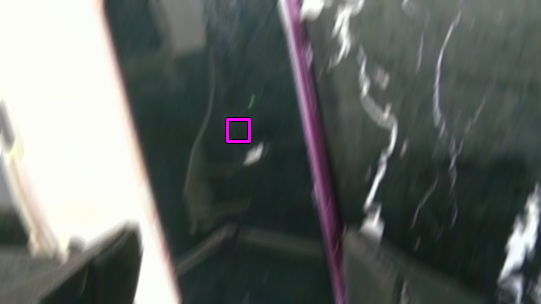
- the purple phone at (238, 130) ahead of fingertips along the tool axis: 2.7 centimetres
